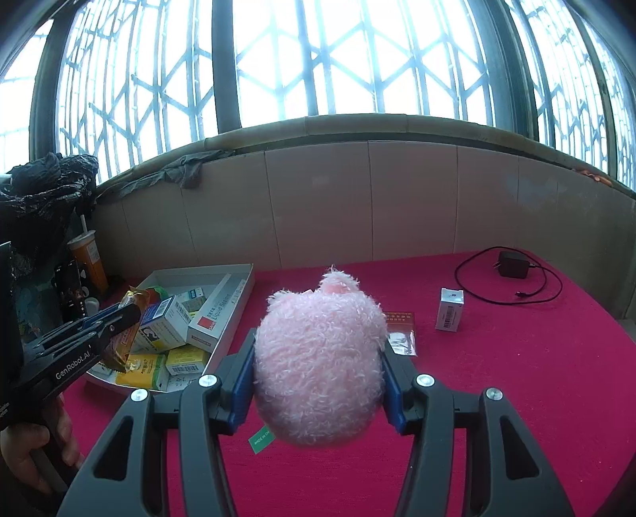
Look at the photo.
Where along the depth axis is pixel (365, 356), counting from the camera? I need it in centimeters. Somewhere near 8 cm.
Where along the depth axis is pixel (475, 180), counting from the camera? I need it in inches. It's roughly 17 in from the lens.
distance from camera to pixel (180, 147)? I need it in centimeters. Pixel (180, 147) sits about 44 cm away.
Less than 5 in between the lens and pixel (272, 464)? no
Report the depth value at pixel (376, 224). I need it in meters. Close to 0.49 m.
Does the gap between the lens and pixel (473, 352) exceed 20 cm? yes
